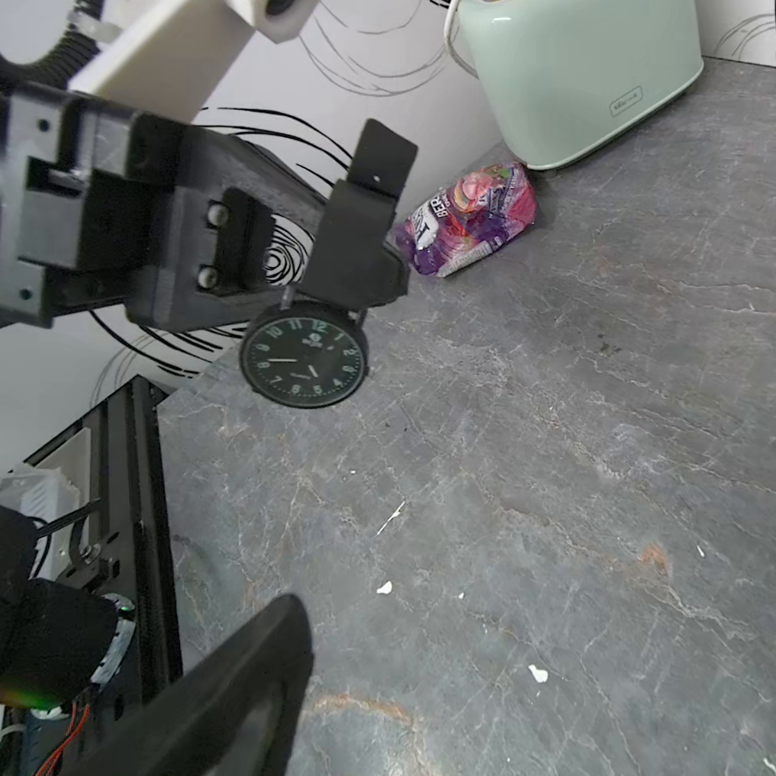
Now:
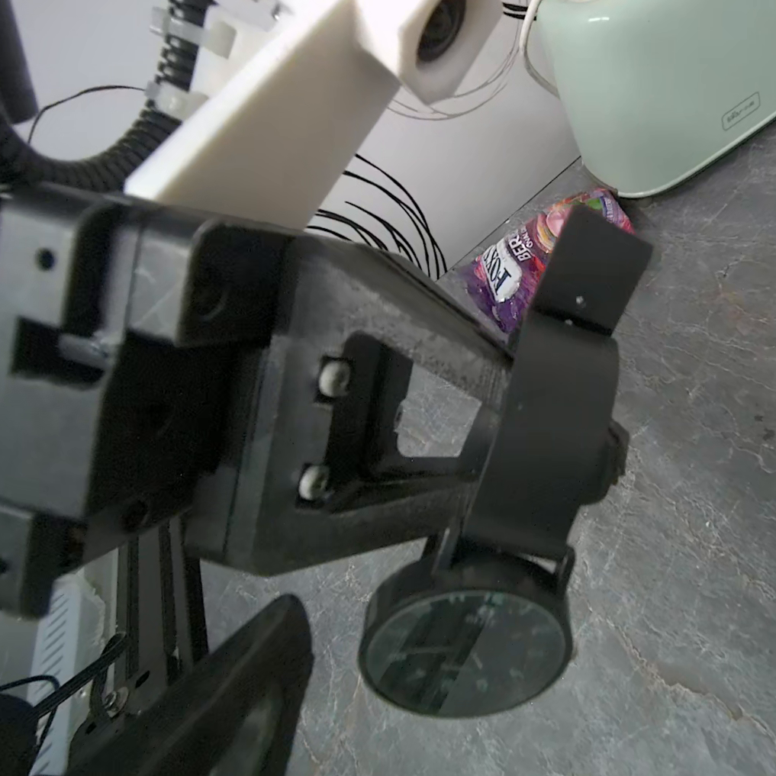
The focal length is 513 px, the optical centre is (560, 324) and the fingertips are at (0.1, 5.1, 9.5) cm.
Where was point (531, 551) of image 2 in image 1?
[342, 306]
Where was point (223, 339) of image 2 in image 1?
[149, 181]
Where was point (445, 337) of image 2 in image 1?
[288, 194]
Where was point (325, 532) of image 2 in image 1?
[216, 308]
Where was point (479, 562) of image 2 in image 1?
[309, 307]
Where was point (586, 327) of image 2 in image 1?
[378, 192]
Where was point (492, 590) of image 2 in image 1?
[317, 318]
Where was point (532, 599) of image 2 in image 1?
[342, 328]
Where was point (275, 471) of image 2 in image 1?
[182, 267]
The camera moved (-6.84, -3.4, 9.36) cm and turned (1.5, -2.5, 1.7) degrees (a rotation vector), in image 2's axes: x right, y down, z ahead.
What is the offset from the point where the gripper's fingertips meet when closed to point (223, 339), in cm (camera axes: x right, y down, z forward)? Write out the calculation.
In image 1: (149, 181)
Lens distortion: small, but non-square pixels can throw off triangulation
Estimated depth ~ 9.0 cm
Right of the camera = (x - centre x) * depth / focal length = (223 - 560) * 9.0 / 513 = -5.9 cm
Down from the camera = (y - centre y) * depth / focal length = (339 - 324) * 9.0 / 513 = 0.3 cm
From the fingertips = (right, down, depth) - fingertips = (-5.9, 0.3, 9.0) - (0.1, 5.1, 9.5) = (-6.0, -4.8, -0.5) cm
Between the fingers? no
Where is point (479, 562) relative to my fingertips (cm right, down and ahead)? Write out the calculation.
In image 1: (309, 307)
Lens distortion: small, but non-square pixels can throw off triangulation
Estimated depth ~ 9.3 cm
Right of the camera ~ -1.5 cm
Down from the camera ~ 4.0 cm
From the fingertips = (right, down, depth) - fingertips = (-1.5, 4.0, 9.3) - (0.1, 5.1, 9.5) = (-1.6, -1.1, -0.2) cm
Between the fingers? maybe
